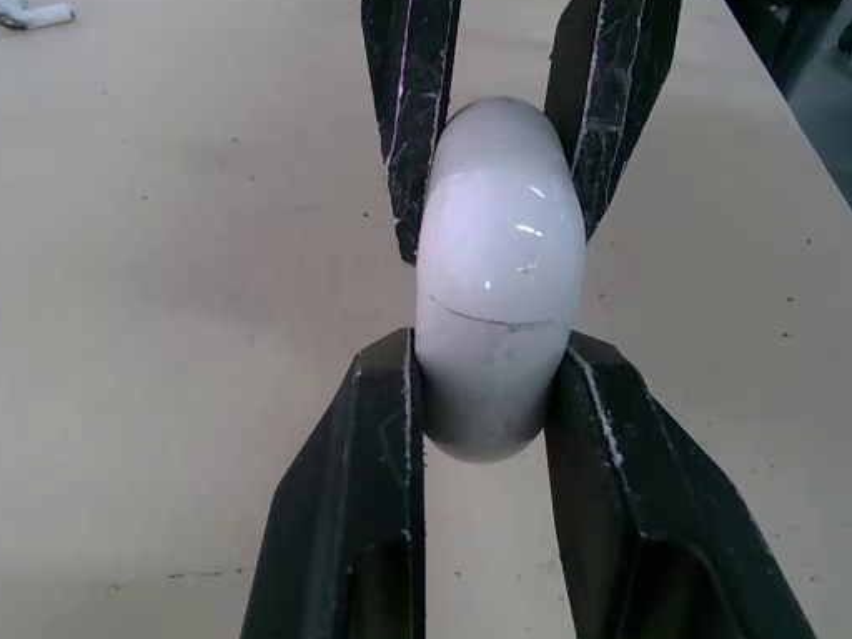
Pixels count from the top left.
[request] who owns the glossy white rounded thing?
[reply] Can't tell who owns it from the photo.
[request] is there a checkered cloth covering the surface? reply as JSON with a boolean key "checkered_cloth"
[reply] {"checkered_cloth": false}
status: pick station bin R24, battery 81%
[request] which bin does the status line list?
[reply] The status lists bin R24.
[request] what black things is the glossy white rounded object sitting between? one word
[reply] Fingers
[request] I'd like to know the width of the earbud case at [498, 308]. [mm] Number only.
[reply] 19
